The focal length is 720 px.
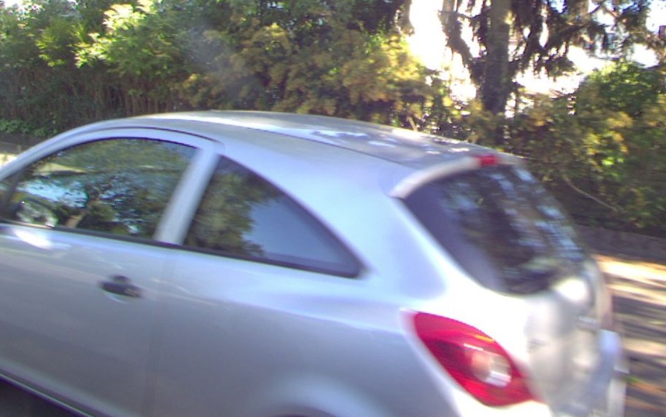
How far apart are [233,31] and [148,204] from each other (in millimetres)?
9404

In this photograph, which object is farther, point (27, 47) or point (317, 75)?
point (27, 47)

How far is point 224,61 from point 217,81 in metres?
0.33

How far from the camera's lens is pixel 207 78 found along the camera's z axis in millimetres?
10994

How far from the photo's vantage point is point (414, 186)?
7.54 ft

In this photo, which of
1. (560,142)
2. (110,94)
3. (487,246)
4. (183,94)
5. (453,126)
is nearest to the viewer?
(487,246)

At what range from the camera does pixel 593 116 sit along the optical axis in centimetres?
1020

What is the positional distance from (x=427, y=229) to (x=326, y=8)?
8992 millimetres

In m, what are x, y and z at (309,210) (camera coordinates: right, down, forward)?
(-0.08, 0.00, 2.41)

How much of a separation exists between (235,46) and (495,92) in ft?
13.9

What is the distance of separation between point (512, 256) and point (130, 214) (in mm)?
1831

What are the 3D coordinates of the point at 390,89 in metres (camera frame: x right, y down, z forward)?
(0.79, -1.56, 9.64)

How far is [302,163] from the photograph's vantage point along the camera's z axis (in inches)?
97.6

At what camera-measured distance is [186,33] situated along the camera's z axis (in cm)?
1260

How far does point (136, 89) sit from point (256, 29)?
275cm

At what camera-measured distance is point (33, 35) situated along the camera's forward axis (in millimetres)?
14467

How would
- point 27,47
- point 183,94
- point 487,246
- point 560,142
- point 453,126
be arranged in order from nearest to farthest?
point 487,246, point 560,142, point 453,126, point 183,94, point 27,47

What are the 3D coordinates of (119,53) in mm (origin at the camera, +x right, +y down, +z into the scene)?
(-3447, -2420, 11664)

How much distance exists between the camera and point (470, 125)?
9284 millimetres

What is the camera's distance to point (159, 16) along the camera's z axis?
1194cm

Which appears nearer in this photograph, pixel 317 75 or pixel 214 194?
pixel 214 194

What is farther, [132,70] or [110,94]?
[110,94]

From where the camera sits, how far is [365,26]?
13.2 metres
